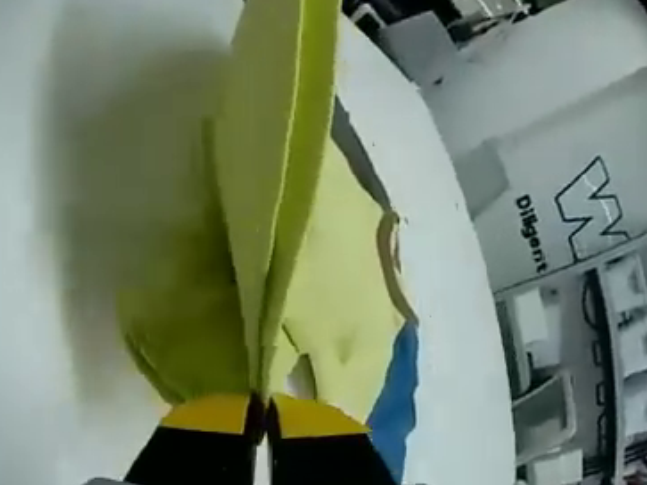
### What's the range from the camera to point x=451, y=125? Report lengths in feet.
7.5 feet

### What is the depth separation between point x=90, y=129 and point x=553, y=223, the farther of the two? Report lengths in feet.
6.7 feet

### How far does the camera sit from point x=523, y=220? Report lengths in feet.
7.5 feet

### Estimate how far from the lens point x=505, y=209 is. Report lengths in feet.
7.8 feet

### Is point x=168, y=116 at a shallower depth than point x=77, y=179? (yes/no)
no

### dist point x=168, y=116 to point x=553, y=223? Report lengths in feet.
8.5 feet

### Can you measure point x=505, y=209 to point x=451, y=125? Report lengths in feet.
2.2 feet

